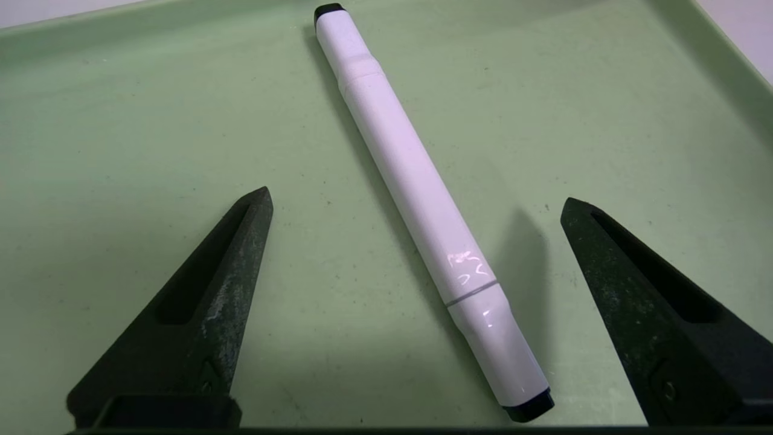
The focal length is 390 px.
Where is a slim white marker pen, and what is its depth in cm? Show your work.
Location: (417, 186)
Endpoints: (404, 224), (452, 199)
Apparent span = sqrt((452 - 404)^2 + (224 - 199)^2) = 54 px
Physical span: about 1.6 cm
Distance = focal length * physical span / apparent span = 390 * 1.6 / 54 = 11.6 cm
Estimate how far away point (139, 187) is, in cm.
11.9
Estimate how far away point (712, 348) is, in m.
0.067
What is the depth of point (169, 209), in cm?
11.8
